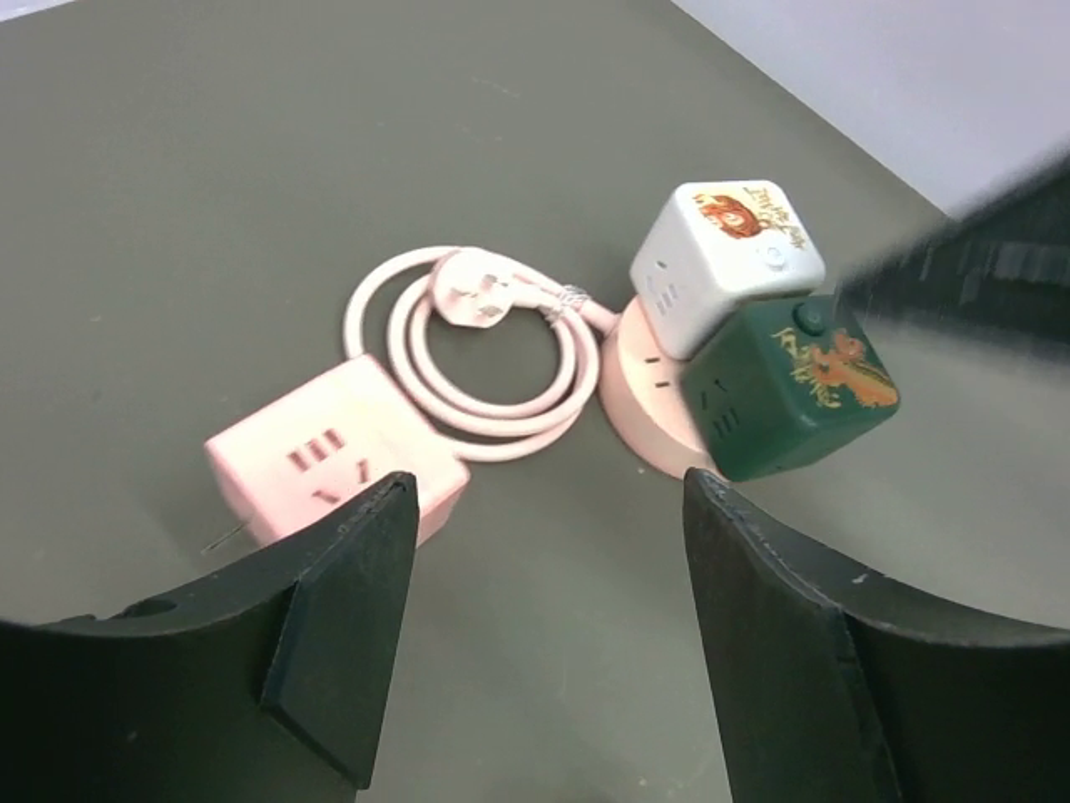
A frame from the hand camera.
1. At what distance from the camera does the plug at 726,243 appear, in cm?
26.4 centimetres
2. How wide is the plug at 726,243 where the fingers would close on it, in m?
0.075 metres
